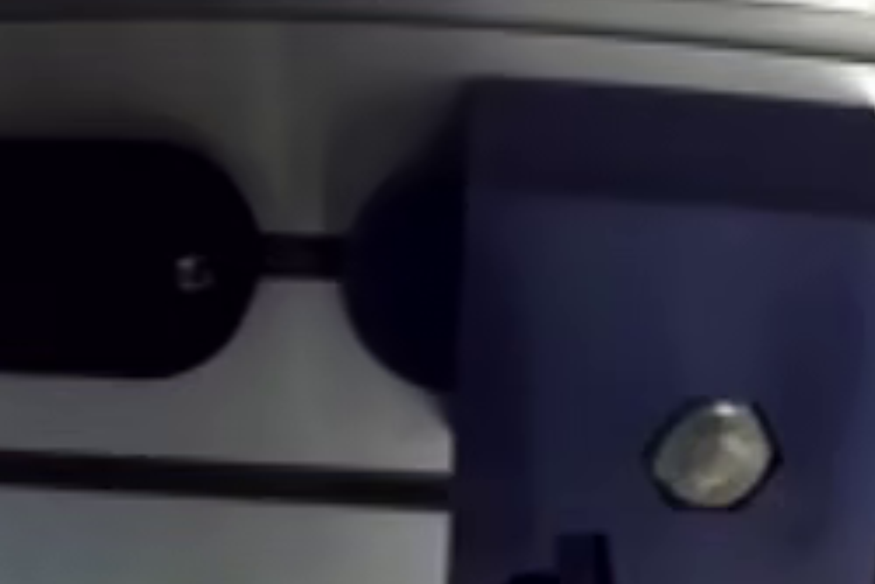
(1) Judging by the image, how wide do you think the bolt is, in metres?
Solution: 0.018
(2) Where along the depth axis is the bolt, counting from the camera, in metres?
Solution: 0.191
(3) Which is nearer to the camera, would you say: the black holder or the blue block?
Solution: blue block
